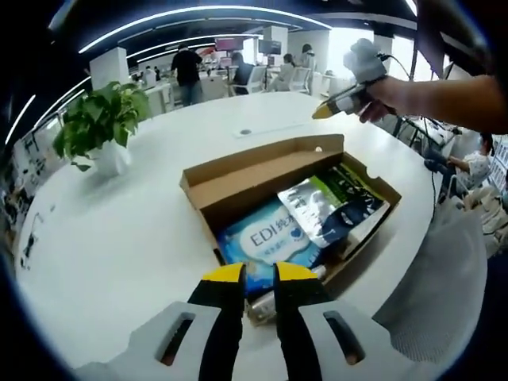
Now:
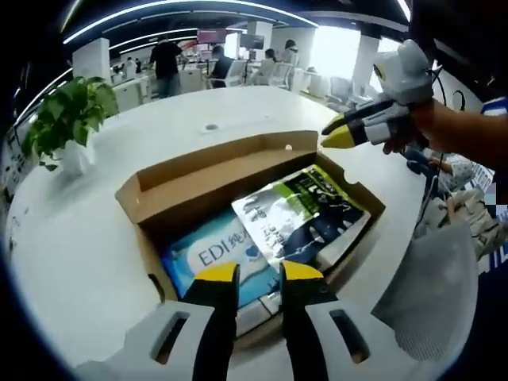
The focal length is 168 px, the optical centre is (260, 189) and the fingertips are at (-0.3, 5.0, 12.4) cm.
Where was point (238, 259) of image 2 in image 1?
[284, 239]
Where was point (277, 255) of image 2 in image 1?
[317, 234]
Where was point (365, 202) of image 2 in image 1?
[384, 193]
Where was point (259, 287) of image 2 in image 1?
[302, 263]
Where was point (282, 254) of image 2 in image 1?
[321, 233]
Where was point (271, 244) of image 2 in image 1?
[313, 225]
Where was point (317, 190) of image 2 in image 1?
[345, 183]
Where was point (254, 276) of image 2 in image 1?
[298, 253]
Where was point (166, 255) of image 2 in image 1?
[220, 240]
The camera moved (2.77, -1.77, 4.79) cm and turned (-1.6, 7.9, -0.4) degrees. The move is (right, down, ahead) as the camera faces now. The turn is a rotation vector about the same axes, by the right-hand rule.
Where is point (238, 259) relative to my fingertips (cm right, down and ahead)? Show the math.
In image 1: (284, 239)
Lens distortion: too large to triangulate
Depth ≈ 18.1 cm
Right of the camera ≈ -2.5 cm
Down from the camera ≈ 8.1 cm
From the fingertips = (right, down, depth) − fingertips = (-2.5, 8.1, 18.1) − (-0.3, 5.0, 12.4) = (-2.2, 3.1, 5.7) cm
Would the fingertips close on that exact spot? no
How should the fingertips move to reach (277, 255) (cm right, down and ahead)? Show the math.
In image 1: (317, 234)
Lens distortion: small
With the camera's turn undone = (317, 234) rotated by (1.6, -7.9, 0.4) degrees = (292, 228)
Parallax in y = 228 − 255 = -27 px
Pixels from centre = 228 − 189 = 39 px
Depth = (focal length × move down − pixels from centre × move ahead) / parallax = (168 × (-1.77) − 39 × 4.79) / (-27) = (-297.36 − 186.81) / (-27) = -484.17 / (-27) = 17.9 cm
Right of the camera ≈ 1.9 cm
Down from the camera ≈ 7.6 cm
From the fingertips = (right, down, depth) − fingertips = (1.9, 7.6, 17.9) − (-0.3, 5.0, 12.4) = (2.2, 2.6, 5.5) cm
Would the fingertips close on that exact spot? no
